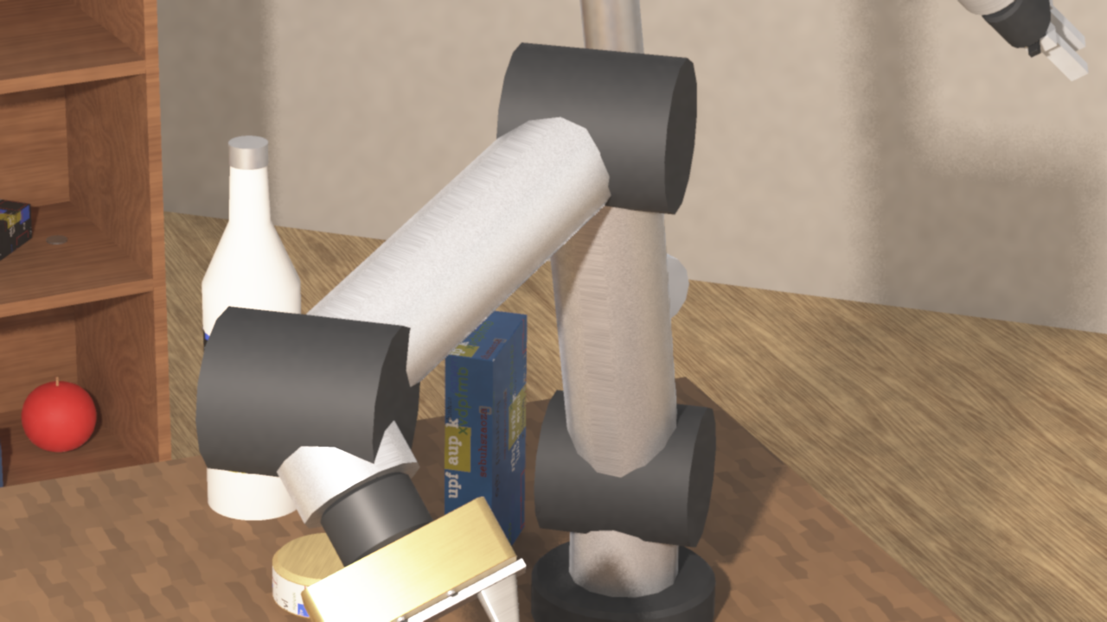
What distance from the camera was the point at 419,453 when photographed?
270.2 centimetres

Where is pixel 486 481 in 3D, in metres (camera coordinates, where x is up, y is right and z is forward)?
(-0.128, -0.050, 2.466)

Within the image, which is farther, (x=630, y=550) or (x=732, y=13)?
(x=732, y=13)

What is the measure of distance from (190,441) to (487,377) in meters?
1.964

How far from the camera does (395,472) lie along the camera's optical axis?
2010mm

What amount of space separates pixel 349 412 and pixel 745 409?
2520mm

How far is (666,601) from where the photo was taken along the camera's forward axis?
2.393 meters

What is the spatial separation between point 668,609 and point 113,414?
1.469 meters

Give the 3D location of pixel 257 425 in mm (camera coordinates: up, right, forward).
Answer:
(-69, -179, 1996)

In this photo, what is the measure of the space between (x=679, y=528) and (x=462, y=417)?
0.200 meters

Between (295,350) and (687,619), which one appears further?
(687,619)

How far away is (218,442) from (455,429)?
0.465 m

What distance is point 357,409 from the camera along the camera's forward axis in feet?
6.495

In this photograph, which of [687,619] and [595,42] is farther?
[595,42]

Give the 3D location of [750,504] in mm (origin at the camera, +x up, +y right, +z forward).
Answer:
(-154, 157, 2624)

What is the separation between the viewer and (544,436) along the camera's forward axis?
2366 millimetres

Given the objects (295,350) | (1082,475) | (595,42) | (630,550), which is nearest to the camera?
(295,350)

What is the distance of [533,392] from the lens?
14.796 feet

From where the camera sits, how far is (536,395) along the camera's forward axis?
4.502m

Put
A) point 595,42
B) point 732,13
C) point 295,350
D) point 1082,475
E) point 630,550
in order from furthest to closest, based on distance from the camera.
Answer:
point 732,13
point 1082,475
point 595,42
point 630,550
point 295,350

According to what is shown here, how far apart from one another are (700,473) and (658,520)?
0.053 metres

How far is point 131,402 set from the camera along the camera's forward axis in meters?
3.664

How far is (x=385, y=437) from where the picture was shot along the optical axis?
2.004 m
